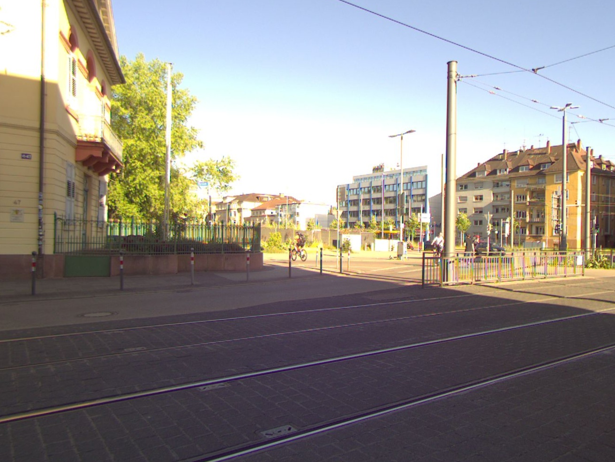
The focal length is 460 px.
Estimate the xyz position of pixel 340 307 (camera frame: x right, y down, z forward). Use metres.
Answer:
(0.64, 1.42, 8.91)

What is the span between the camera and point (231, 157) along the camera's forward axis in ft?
199

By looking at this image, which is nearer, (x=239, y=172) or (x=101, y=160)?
(x=101, y=160)

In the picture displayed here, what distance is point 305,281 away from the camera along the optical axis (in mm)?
14117

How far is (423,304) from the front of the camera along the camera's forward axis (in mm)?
9265

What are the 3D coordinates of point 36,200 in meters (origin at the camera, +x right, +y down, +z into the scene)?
(-7.98, -0.85, 13.77)

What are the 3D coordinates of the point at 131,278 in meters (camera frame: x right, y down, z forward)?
(-5.19, 1.35, 13.73)

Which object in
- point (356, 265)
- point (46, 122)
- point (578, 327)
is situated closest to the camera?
point (578, 327)

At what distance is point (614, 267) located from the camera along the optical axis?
66.9 feet

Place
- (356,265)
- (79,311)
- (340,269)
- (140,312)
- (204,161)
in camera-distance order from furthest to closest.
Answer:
1. (204,161)
2. (356,265)
3. (340,269)
4. (79,311)
5. (140,312)

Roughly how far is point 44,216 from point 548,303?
13.8 m

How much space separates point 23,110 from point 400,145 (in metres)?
25.1

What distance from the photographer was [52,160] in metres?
14.3

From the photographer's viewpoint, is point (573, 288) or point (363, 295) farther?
point (573, 288)

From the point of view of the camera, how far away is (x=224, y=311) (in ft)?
26.8

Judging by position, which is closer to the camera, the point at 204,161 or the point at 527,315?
the point at 527,315

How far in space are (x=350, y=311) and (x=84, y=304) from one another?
5.58 m

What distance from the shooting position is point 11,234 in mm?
13559

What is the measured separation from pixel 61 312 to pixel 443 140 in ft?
35.7

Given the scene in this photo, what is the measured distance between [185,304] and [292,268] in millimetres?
9205

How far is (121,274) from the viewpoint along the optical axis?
14705mm

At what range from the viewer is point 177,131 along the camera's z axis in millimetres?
51549

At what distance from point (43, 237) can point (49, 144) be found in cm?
268
